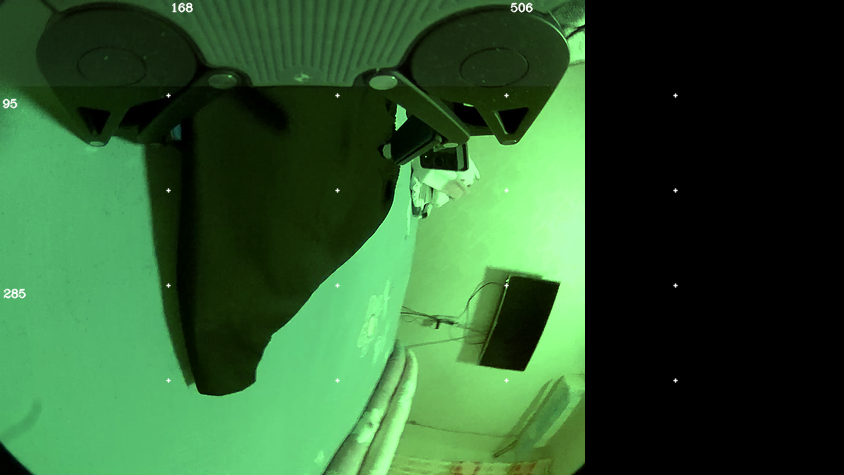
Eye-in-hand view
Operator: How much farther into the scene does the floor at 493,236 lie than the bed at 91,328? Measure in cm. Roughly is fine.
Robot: About 136 centimetres.
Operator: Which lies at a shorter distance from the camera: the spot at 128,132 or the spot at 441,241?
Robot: The spot at 128,132.
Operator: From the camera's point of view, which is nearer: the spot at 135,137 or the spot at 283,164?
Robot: The spot at 135,137.
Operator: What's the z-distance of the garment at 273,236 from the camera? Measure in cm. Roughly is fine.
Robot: About 15 centimetres.
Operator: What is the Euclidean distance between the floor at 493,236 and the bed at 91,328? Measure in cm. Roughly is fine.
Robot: About 192 centimetres.
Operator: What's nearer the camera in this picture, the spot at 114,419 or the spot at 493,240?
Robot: The spot at 114,419.
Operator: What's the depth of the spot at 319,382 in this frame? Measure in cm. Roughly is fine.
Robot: About 35 centimetres.
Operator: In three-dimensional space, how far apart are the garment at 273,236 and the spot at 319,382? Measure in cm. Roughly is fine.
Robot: About 30 centimetres.
